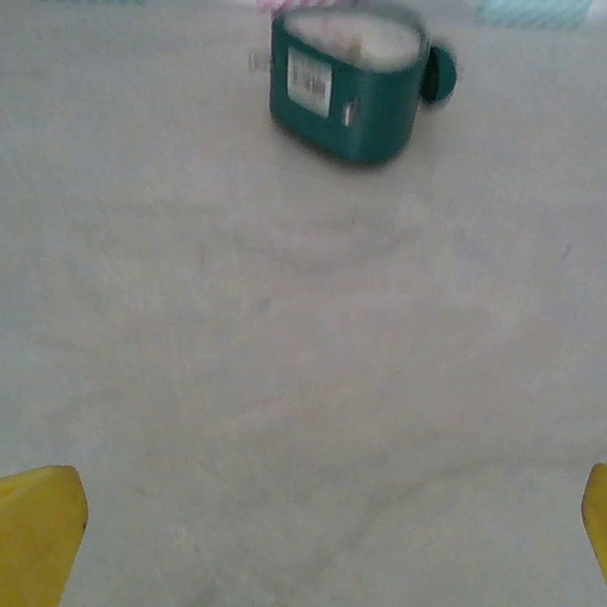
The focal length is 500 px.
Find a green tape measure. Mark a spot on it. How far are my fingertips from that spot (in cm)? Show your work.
Where the fingertips would meet: at (333, 493), depth ≈ 9.3 cm
Green tape measure: at (348, 84), depth ≈ 23.9 cm
Ahead = object depth - fingertip depth = 23.9 - 9.3 = 14.6 cm
Right of the fingertips ≈ 0.8 cm
Down from the fingertips ≈ -14.2 cm
Distance = √(ahead² + right² + down²) = √(14.6² + 0.8² + (-14.2)²) = 20.4 cm
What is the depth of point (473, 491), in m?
0.173
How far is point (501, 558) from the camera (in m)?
0.161
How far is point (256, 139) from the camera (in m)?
0.288
